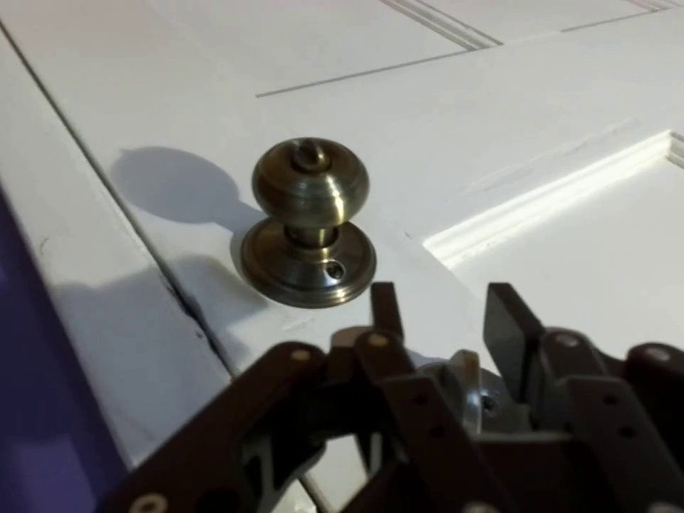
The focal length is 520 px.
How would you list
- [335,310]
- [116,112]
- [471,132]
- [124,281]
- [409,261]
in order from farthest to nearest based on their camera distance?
1. [471,132]
2. [116,112]
3. [409,261]
4. [335,310]
5. [124,281]

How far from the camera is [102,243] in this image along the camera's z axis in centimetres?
23.7

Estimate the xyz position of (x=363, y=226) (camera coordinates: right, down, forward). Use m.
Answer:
(0.012, -0.017, 0.294)

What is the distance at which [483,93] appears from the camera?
0.441m

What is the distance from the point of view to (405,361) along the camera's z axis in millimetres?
114

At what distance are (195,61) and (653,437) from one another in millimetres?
410

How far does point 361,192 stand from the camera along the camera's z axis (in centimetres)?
23.5

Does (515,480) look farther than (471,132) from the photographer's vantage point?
No

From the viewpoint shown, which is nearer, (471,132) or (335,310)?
(335,310)

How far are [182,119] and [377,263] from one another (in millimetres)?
177

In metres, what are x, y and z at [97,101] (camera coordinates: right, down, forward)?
(-0.165, -0.105, 0.356)

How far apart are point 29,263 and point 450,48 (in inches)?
16.57

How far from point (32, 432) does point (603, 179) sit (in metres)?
0.393

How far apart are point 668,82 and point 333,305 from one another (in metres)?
0.459

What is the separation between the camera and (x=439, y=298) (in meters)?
0.262

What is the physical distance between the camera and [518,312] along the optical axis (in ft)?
0.466

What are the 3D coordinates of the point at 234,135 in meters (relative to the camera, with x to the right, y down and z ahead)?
(-0.071, -0.080, 0.346)

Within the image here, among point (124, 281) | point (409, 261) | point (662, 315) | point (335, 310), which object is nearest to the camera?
point (124, 281)

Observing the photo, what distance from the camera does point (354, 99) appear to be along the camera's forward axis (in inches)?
15.90

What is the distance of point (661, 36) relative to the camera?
60.8 centimetres

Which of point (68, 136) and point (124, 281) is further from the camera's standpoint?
point (68, 136)

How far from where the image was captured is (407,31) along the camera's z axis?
524 mm

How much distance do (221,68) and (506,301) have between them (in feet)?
1.110
